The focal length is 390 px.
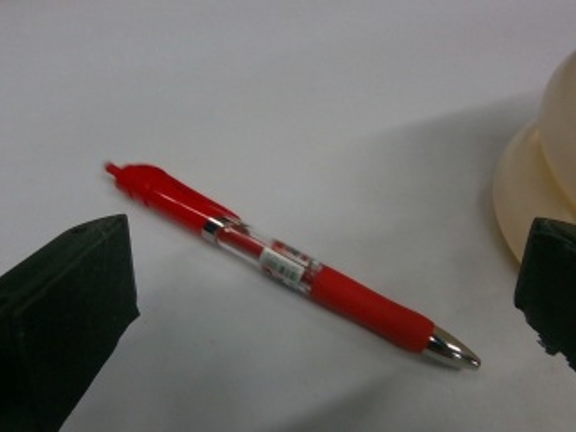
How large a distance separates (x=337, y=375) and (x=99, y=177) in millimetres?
122

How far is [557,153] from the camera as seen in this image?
0.372 ft

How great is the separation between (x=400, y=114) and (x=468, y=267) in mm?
85

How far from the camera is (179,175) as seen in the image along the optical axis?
164 mm

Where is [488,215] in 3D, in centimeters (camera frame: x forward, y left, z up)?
(15.6, -8.0, 0.0)

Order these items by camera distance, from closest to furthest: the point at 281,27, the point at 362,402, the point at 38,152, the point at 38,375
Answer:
1. the point at 38,375
2. the point at 362,402
3. the point at 38,152
4. the point at 281,27

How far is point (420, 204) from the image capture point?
15.8 centimetres

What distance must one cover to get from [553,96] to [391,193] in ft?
0.210

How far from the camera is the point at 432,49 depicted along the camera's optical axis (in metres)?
0.227

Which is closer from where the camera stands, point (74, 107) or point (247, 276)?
point (247, 276)

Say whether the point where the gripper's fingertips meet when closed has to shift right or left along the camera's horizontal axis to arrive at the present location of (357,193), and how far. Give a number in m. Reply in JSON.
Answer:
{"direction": "right", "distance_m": 0.019}

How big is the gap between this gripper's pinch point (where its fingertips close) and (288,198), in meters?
0.048

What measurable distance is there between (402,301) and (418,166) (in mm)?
66

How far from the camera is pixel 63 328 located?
0.216ft

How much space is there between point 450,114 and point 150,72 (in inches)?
6.14

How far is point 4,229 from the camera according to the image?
14.6 centimetres

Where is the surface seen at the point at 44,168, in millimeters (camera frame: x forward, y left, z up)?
(164, 103, 20)

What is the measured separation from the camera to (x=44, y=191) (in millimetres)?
157

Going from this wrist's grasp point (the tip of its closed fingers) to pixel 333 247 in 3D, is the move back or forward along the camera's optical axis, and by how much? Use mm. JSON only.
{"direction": "forward", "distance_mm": 32}

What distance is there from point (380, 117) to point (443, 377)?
12.0cm

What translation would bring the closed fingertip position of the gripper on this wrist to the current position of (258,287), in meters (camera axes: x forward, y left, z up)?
(0.021, 0.020, -0.017)

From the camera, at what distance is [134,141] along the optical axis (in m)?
0.175

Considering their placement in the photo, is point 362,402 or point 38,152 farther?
point 38,152

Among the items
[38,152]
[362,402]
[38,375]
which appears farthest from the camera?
[38,152]

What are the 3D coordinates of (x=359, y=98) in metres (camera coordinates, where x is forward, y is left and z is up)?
(0.198, -0.036, 0.060)

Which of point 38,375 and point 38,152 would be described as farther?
point 38,152

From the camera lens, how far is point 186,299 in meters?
0.131
